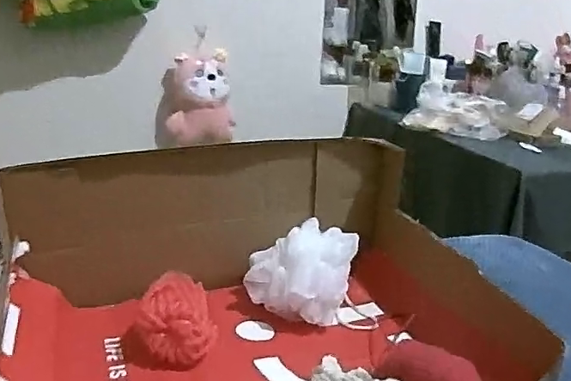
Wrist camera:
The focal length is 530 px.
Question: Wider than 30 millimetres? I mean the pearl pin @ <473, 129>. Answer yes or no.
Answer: The camera can't see the pearl pin from here.

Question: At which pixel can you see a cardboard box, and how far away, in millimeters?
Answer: <177, 217>, 451 millimetres

